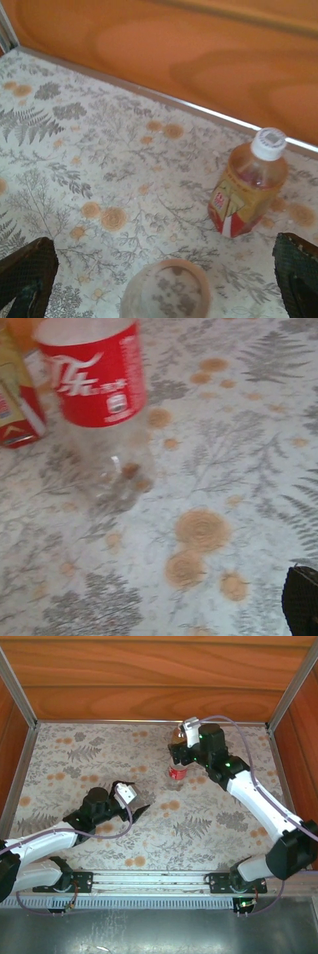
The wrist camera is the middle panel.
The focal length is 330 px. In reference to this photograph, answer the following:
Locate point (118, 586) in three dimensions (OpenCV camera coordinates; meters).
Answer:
(-0.033, 0.088, 0.266)

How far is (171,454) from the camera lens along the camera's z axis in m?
0.368

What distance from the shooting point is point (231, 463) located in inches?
13.86

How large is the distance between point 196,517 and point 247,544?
0.159 ft

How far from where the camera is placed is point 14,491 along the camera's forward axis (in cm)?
34.7

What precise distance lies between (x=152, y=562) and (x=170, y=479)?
94 millimetres

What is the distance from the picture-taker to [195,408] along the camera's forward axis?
0.424m

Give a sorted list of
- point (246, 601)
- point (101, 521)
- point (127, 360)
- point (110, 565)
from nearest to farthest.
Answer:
1. point (127, 360)
2. point (246, 601)
3. point (110, 565)
4. point (101, 521)

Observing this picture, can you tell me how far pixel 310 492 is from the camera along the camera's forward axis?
31.9cm

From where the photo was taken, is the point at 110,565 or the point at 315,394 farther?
the point at 315,394

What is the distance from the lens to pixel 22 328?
2.005 ft

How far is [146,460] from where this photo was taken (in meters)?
0.365

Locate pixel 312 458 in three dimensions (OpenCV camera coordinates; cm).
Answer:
(15.1, -1.9, 34.9)

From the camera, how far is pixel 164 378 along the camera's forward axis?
482 mm

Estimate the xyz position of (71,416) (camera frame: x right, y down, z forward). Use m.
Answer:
(-0.069, -0.047, 0.254)

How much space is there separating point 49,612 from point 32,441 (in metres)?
0.220

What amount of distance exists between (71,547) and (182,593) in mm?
105

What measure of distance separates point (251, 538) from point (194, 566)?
5.4 centimetres

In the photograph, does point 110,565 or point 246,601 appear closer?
point 246,601

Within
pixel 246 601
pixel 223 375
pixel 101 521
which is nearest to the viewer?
pixel 246 601

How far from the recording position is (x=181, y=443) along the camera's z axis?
37.9 centimetres

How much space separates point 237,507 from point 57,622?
18.1 centimetres
